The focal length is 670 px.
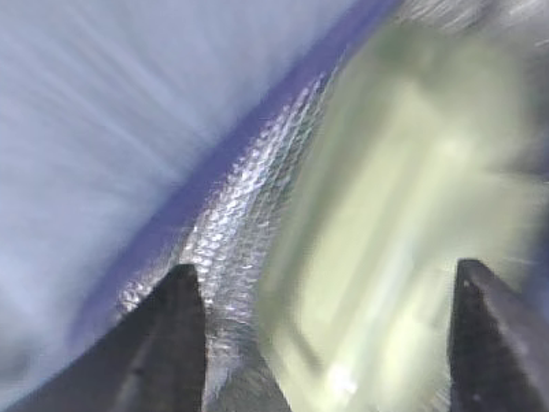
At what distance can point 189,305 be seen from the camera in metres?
0.108

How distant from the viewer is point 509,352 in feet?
0.283

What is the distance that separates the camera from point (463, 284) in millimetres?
106

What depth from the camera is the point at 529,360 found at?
0.084 meters

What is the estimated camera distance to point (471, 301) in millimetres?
100

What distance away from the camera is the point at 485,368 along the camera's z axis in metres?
0.094

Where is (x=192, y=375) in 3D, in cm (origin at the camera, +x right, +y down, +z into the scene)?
(-1.3, 2.7, 11.2)

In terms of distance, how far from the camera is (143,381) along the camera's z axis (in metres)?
0.087

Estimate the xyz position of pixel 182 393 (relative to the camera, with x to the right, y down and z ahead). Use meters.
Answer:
(-0.014, 0.029, 0.107)

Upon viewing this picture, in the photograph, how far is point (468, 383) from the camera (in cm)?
10.2
